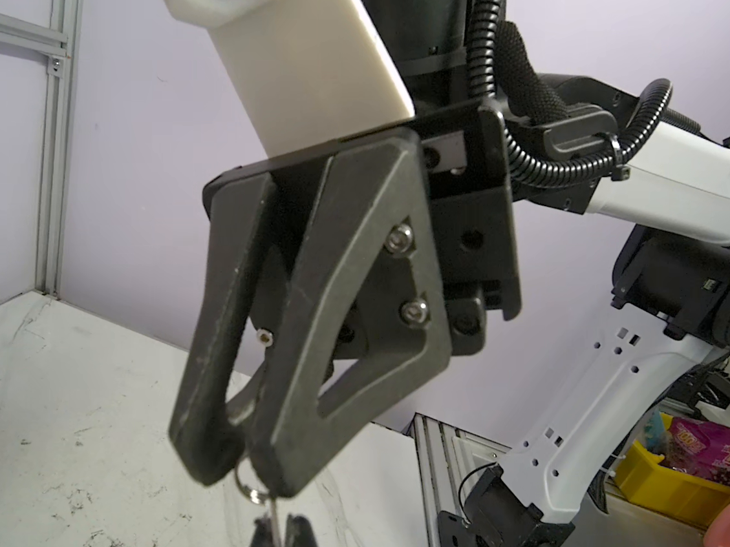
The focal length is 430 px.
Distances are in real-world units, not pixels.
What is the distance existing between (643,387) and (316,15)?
39.5 centimetres

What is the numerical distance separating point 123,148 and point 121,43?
14.5 cm

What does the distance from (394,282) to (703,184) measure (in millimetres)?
266

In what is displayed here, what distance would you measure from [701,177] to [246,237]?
29.6 cm

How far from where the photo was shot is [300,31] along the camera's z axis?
0.119 metres

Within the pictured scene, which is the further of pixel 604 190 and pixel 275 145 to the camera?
pixel 604 190

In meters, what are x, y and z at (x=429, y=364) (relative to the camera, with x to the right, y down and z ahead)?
(0.017, 0.025, 0.131)

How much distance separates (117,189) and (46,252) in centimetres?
17.8

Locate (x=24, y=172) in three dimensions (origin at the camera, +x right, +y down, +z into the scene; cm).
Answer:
(-54.9, -15.4, 62.2)

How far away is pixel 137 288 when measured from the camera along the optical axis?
2.424ft

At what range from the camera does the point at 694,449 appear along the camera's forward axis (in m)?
0.797

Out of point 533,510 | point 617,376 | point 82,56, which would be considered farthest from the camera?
point 82,56

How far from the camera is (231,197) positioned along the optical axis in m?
0.131

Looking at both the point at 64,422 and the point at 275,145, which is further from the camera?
the point at 64,422

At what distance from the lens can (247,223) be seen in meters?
0.118

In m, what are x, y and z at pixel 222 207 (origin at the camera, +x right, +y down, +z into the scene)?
(-0.044, -0.019, 0.129)

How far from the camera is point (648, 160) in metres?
0.278

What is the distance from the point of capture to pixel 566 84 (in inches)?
8.98

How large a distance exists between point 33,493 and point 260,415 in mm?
475

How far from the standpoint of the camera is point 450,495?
25.36 inches

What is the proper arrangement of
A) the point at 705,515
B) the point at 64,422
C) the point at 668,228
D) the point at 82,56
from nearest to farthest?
the point at 668,228
the point at 64,422
the point at 82,56
the point at 705,515

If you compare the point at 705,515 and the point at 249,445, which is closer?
the point at 249,445

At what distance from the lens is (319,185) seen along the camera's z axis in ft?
0.426
